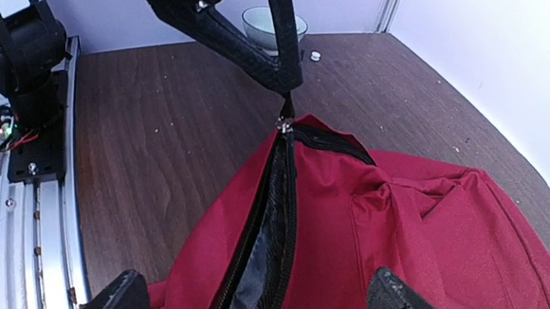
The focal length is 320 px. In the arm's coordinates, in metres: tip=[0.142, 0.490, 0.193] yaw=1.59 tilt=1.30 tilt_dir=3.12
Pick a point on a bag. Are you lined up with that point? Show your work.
Bag: pixel (304, 229)
Spot straight below the gripper: below the picture
Offset right in the picture ≈ 0.063 m
Offset up in the picture ≈ 0.105 m
Picture right, in the arm's axes = (cos(yaw), sin(yaw)) = (cos(1.59), sin(1.59)) = (-0.019, 1.000)
Picture up, in the arm's axes = (-sin(yaw), cos(yaw)) = (-1.000, -0.019)
Move = offset right · picture right + offset up · picture up = 0.063 · (-0.019, 1.000) + 0.105 · (-1.000, -0.019) = (-0.106, 0.061) m
Goal = tip + move = (0.142, 0.490) + (-0.106, 0.061) = (0.036, 0.551) m
Distance to move = √((-0.106)² + 0.061²) = 0.122 m
Lined up (within 0.02 m)? 0.122 ≥ 0.02, so no
